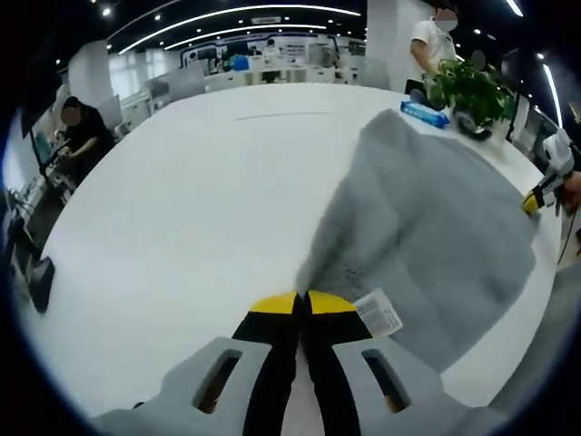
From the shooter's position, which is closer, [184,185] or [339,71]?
[184,185]

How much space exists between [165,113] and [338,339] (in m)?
0.889

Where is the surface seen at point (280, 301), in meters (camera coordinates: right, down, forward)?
(-0.010, 0.049, 0.097)

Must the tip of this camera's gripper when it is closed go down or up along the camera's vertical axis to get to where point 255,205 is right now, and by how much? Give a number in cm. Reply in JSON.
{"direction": "up", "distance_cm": 5.5}

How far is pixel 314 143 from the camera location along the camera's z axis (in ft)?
0.931

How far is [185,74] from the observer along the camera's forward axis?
1.515m

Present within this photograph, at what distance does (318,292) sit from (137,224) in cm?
20.4

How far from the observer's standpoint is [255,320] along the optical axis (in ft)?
0.258

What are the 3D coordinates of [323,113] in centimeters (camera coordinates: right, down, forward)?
(5.9, -22.4, 40.7)

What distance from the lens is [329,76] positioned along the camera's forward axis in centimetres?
221.8

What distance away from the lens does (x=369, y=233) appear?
15.0cm

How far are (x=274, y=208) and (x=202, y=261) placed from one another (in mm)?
81

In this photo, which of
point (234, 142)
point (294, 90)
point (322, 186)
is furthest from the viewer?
point (294, 90)

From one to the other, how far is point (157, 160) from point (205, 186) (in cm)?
16.7

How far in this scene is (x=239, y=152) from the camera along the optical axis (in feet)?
0.868

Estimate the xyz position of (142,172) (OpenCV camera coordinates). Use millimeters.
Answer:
(-263, -65, 243)

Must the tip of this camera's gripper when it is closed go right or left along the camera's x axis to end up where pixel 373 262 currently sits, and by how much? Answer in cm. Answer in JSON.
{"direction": "right", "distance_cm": 5.9}

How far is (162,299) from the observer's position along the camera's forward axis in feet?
0.358

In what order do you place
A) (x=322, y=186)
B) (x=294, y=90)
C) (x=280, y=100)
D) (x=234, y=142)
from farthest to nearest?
1. (x=294, y=90)
2. (x=280, y=100)
3. (x=234, y=142)
4. (x=322, y=186)

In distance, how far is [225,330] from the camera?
0.330ft

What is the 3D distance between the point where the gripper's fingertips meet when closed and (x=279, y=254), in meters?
0.029

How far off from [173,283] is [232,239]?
0.064m

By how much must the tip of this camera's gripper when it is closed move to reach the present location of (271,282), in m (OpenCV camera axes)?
(-0.016, 0.000, 0.003)

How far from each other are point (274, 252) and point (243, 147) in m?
0.193

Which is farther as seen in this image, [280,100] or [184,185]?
[280,100]

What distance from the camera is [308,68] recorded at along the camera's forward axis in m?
2.100

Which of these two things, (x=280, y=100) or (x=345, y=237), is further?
(x=280, y=100)
